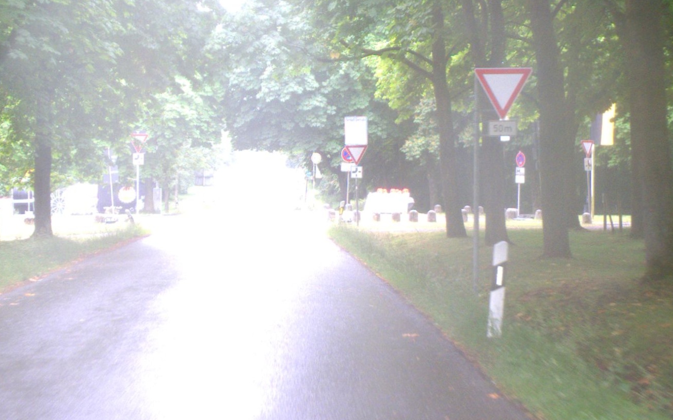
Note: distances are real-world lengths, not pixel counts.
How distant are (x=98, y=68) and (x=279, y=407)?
3501 cm

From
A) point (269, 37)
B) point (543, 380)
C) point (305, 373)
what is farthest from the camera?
point (269, 37)

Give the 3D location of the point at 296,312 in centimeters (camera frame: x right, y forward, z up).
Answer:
(-45, 1985, -114)

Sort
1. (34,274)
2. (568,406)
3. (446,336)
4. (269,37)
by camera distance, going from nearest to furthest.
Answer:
(568,406), (446,336), (34,274), (269,37)

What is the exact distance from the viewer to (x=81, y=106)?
5087 centimetres

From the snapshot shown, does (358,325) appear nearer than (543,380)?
No

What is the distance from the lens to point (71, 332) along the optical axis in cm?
1759

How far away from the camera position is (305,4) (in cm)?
5293

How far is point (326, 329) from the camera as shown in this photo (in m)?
17.9

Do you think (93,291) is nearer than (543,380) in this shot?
No

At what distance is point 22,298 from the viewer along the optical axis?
22.7 meters

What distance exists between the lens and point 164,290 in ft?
77.0

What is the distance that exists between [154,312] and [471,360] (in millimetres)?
5142

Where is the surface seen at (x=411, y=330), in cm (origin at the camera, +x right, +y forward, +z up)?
(77, 1825, -123)

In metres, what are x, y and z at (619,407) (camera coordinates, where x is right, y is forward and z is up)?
(1.89, 11.86, -1.32)

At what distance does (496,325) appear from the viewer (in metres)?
15.9

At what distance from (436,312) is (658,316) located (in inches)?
108

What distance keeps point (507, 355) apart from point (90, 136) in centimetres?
3754

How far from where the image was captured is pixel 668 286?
25060mm

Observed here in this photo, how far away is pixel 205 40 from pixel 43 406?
42.2 m

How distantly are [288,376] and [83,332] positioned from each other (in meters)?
4.41

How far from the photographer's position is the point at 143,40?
149ft

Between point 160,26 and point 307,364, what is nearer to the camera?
point 307,364
